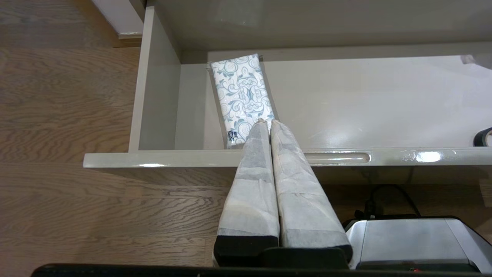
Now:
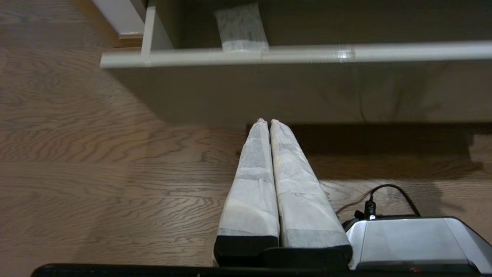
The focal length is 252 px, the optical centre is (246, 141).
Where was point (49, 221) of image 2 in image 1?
[49, 221]
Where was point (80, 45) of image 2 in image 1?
[80, 45]
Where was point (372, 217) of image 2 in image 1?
[372, 216]
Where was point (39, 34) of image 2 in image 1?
[39, 34]
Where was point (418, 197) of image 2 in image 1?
[418, 196]
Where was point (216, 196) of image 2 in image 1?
[216, 196]
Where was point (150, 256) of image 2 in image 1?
[151, 256]
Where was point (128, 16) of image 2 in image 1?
[127, 16]
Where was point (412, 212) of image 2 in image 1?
[412, 211]
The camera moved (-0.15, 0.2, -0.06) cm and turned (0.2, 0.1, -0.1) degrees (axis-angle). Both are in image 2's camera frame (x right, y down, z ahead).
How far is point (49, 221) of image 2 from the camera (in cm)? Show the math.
In image 1: (49, 221)
Lens distortion: small
Without the rotation = (49, 221) rotated by (-0.2, -0.1, 0.1) degrees = (48, 222)
Shift in x = 48 - 49 = -1 px, too small to triangulate
Depth by eye ≈ 90.0 cm
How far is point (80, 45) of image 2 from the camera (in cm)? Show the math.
In image 1: (80, 45)
Lens distortion: small
Without the rotation = (80, 45) rotated by (-0.2, -0.1, 0.1) degrees = (80, 46)
Shift in y = 46 - 45 = 1 px, too small to triangulate
Depth by eye ≈ 110.2 cm
